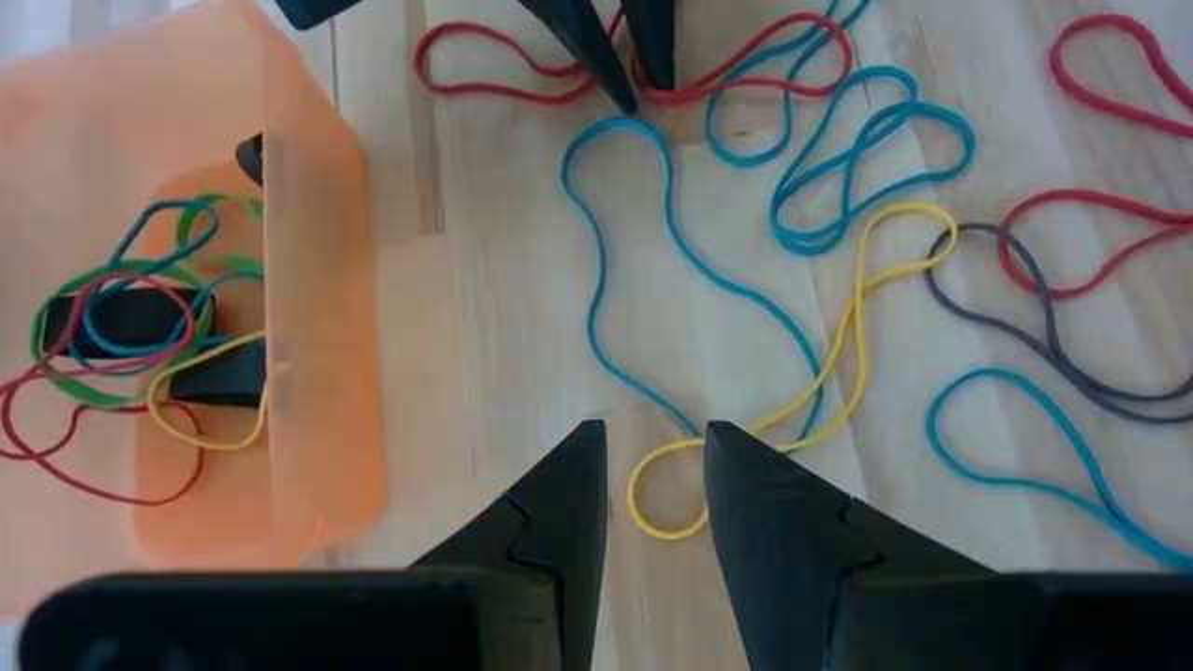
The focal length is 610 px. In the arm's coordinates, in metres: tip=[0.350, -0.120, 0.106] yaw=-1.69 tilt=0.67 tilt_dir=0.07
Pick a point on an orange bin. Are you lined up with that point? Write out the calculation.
Orange bin: at (131, 110)
Where the gripper would land if lowered straight down: (677, 486)
Offset right in the image: about -0.203 m
Offset up in the image: about 0.141 m
Image right, in the arm's axes = (cos(yaw), sin(yaw)) = (cos(-1.69), sin(-1.69)) = (-0.119, -0.993)
Image up, in the arm's axes = (-sin(yaw), cos(yaw)) = (0.993, -0.119)
Move = offset right * image right + offset up * image up = -0.203 * (-0.119, -0.993) + 0.141 * (0.993, -0.119) = (0.164, 0.185) m
New position = tip + move = (0.350, -0.120) + (0.164, 0.185) = (0.514, 0.065) m
Distance to move = sqrt(0.164^2 + 0.185^2) = 0.247 m
Lined up (within 0.02 m)? 0.247 >= 0.02, so no
